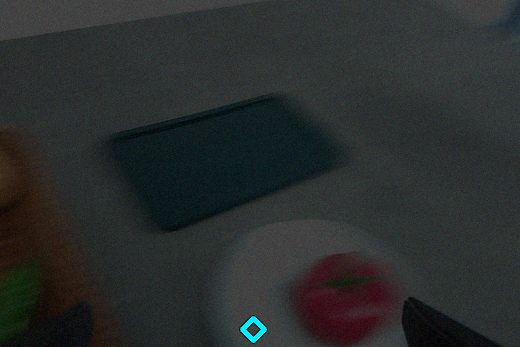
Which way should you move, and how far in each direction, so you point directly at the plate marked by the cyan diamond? Right by 2 mm, then down by 155 mm
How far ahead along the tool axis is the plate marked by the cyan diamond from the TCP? Approximately 202 mm
